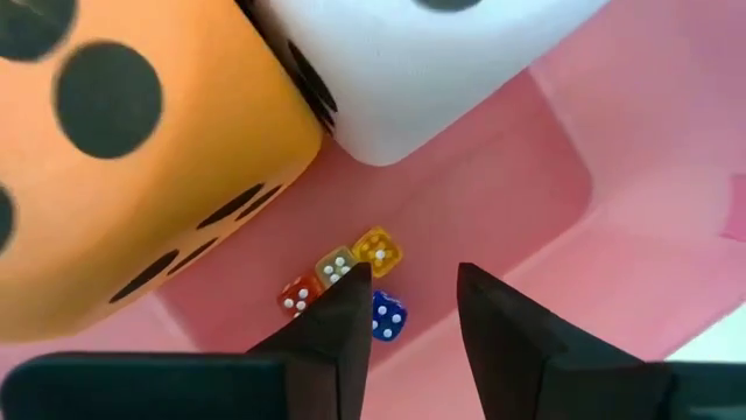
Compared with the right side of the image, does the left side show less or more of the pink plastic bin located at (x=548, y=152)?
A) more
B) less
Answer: B) less
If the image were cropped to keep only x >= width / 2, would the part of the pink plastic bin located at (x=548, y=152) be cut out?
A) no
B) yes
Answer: A) no
